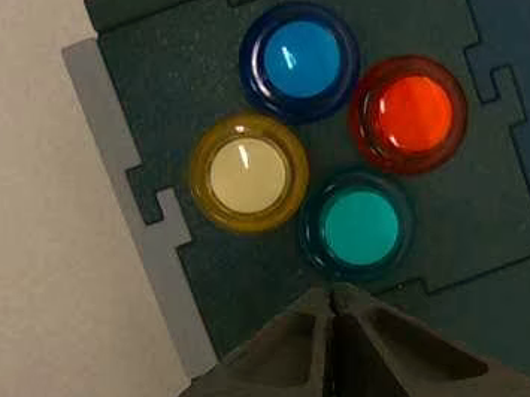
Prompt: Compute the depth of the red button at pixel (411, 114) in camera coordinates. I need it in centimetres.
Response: 16.8cm

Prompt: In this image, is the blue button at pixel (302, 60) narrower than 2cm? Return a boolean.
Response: False

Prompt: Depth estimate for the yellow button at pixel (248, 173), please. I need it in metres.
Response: 0.169m

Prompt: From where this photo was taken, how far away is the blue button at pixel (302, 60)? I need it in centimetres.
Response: 16.6cm

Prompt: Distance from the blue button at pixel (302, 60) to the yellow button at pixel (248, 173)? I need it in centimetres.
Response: 3.3cm

